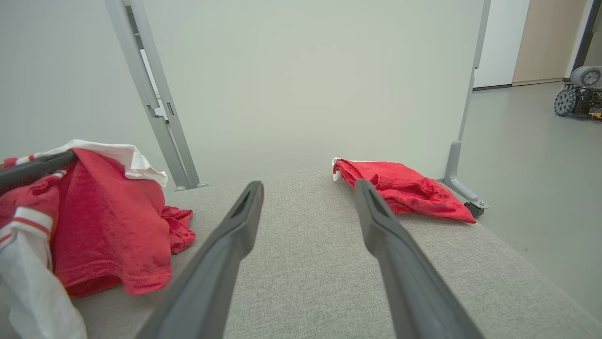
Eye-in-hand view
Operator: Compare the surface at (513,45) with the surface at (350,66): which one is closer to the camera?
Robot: the surface at (350,66)
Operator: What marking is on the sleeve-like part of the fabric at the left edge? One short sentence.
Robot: It has white and red stripes.
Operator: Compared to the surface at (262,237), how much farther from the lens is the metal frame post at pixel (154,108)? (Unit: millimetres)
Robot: 338 mm
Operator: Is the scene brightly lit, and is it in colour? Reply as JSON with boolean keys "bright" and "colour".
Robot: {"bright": true, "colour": true}
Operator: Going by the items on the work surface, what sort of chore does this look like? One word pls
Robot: Laundry
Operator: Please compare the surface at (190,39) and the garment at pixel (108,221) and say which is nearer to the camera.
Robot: the garment at pixel (108,221)
